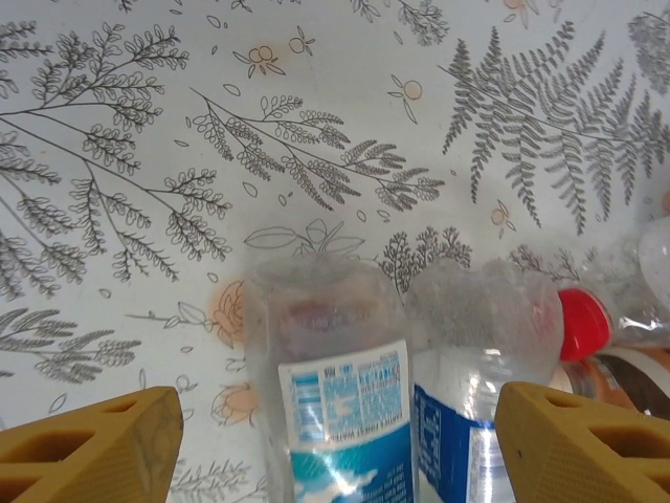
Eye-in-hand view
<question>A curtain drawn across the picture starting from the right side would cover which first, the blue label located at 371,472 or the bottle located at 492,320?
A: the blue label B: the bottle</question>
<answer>B</answer>
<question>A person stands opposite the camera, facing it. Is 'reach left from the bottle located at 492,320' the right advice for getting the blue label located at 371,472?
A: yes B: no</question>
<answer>B</answer>
